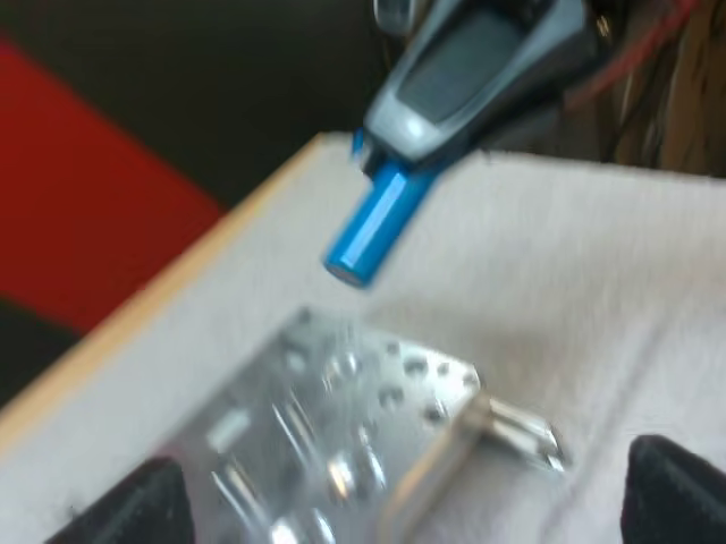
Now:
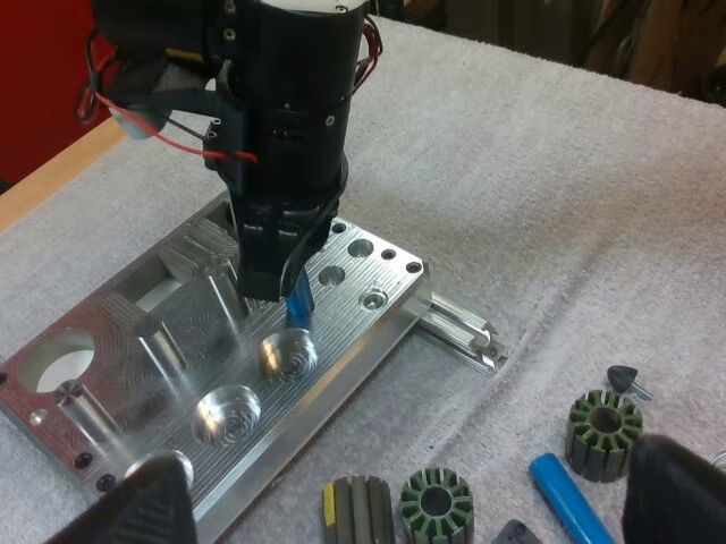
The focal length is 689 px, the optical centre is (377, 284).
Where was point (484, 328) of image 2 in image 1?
[548, 431]
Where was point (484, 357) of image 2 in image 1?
[553, 462]
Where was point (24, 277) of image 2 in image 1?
[103, 425]
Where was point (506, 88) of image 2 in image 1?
[538, 194]
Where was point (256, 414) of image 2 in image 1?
[331, 542]
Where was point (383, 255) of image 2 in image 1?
[438, 370]
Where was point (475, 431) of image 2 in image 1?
[554, 540]
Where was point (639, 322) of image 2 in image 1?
[706, 409]
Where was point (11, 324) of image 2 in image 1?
[93, 473]
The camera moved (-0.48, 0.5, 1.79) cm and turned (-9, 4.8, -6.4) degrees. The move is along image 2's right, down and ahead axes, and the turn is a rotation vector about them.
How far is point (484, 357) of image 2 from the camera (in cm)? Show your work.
In image 1: (553, 462)
Lens distortion: small
With the camera's turn undone = (553, 462) rotated by (9, -4.8, 6.4) degrees = (475, 363)
Parallax in x = 475 - 484 = -9 px, too small to triangulate
Estimated depth ≈ 45.0 cm
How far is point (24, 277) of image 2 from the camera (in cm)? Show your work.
In image 1: (103, 425)
Lens distortion: small
With the camera's turn undone = (103, 425) rotated by (9, -4.8, 6.4) degrees = (30, 283)
Parallax in x = 30 - 24 = 6 px, too small to triangulate
Estimated depth ≈ 55.6 cm
